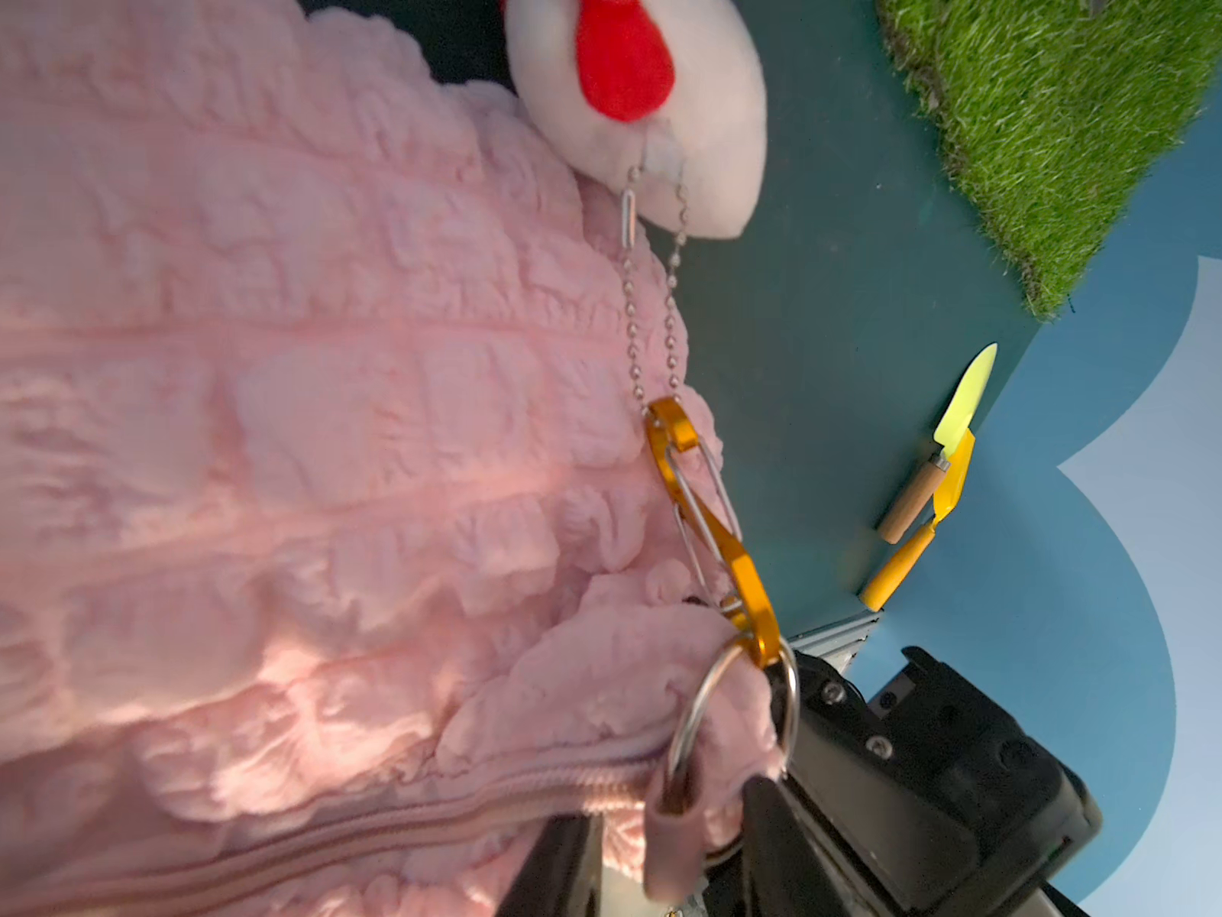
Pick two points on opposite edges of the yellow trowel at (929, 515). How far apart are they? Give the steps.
True size ~ 19.4 cm
Edges: (870, 608), (973, 449)
Size in the image = sqrt((973 - 870)**2 + (608 - 449)**2) = 189 px
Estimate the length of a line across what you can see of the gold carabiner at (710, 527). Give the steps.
True size ~ 6.1 cm
Edges: (661, 399), (764, 666)
Size in the image = sqrt((764 - 661)**2 + (666 - 399)**2) = 286 px
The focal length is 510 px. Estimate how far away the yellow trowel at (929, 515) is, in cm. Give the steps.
Distance from the camera = focal length * true size / size in the image = 510 * 19.4 / 189 = 52.3 cm
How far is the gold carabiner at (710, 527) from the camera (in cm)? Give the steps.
Distance from the camera = focal length * true size / size in the image = 510 * 6.1 / 286 = 10.9 cm
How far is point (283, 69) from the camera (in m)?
0.08
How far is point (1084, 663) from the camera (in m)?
0.53
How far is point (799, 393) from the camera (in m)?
0.30
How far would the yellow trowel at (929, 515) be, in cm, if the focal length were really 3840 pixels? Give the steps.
Distance from the camera = focal length * true size / size in the image = 3840 * 19.4 / 189 = 394.2 cm
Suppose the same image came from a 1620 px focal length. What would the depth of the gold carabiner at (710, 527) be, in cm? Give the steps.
Distance from the camera = focal length * true size / size in the image = 1620 * 6.1 / 286 = 34.6 cm
